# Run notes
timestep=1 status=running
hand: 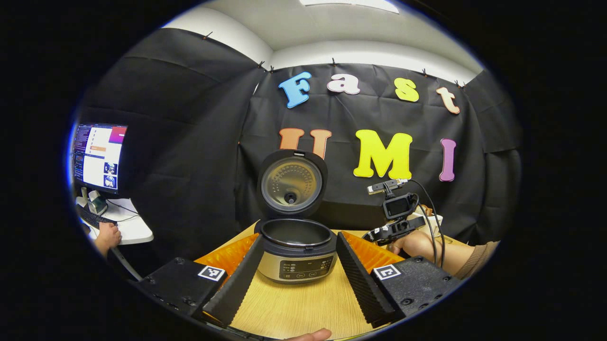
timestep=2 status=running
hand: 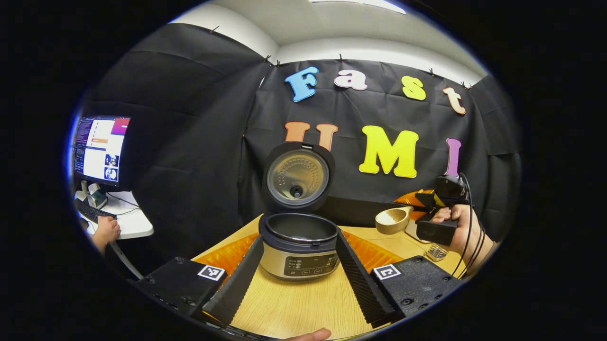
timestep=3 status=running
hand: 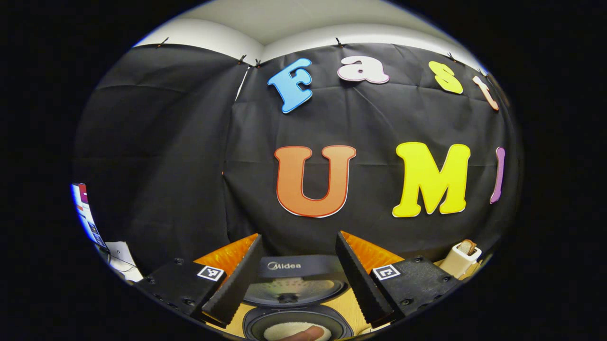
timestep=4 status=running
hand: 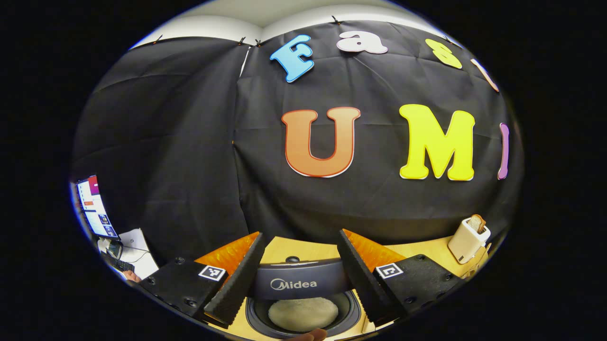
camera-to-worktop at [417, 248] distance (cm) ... 40
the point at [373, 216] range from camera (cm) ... 46
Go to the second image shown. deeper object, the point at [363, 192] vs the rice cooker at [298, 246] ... point at [363, 192]
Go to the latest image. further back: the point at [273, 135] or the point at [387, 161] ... point at [273, 135]
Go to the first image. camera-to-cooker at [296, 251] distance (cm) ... 25
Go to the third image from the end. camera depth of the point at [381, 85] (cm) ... 67
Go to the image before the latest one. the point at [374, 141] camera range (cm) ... 44
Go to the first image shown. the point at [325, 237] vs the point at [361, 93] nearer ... point at [325, 237]
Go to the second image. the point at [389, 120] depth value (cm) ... 66
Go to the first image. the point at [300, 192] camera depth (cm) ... 46
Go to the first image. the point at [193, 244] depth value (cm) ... 62
